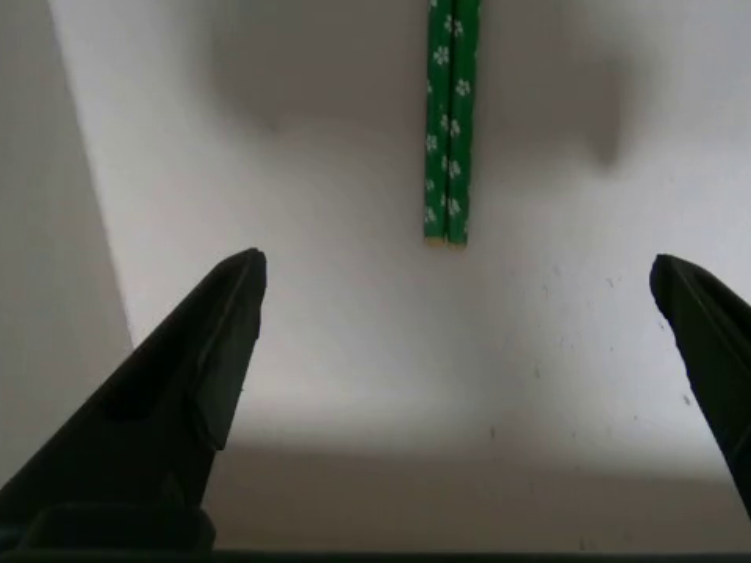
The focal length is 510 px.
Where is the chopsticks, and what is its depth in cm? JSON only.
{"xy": [451, 116], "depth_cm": 14.9}
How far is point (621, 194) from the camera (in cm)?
16.2
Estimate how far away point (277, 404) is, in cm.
20.2
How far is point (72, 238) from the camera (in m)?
0.17
